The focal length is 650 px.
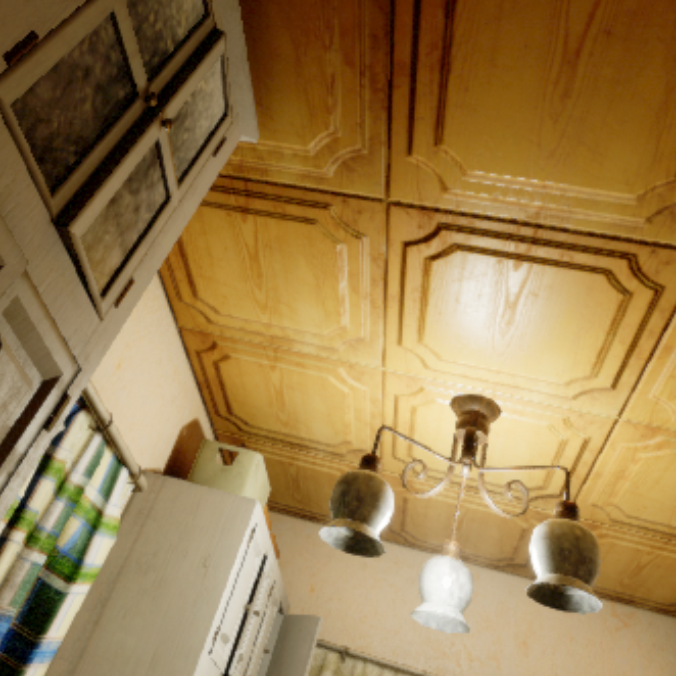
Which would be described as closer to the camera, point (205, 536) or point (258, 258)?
point (258, 258)

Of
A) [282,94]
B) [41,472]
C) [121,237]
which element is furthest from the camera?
[41,472]

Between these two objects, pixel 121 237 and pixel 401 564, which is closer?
pixel 121 237

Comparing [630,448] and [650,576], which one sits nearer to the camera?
[630,448]

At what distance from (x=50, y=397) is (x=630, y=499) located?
239 centimetres

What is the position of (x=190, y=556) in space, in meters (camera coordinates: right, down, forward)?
(-0.52, 0.75, 2.46)

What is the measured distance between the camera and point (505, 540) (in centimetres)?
337

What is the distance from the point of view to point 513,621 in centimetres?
356

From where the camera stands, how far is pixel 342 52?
145cm

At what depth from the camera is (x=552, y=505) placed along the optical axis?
116 inches

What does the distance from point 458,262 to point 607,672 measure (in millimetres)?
2537

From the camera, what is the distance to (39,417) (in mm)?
1053

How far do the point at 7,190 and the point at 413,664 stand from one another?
3.26m

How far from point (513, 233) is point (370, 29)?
27.1 inches

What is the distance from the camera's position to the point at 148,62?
1.10m

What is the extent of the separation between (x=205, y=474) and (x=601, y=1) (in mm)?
2238

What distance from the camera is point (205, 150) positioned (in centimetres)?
137

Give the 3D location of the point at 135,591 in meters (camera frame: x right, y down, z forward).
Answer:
(-0.69, 0.84, 2.40)

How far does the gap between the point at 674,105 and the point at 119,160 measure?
3.76 ft

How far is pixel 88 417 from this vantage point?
6.59 feet

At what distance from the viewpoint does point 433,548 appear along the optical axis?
12.2 ft

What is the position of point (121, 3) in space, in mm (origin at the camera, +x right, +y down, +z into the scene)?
(-342, -529, 967)

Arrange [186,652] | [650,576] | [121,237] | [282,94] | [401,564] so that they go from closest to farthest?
[121,237], [282,94], [186,652], [650,576], [401,564]
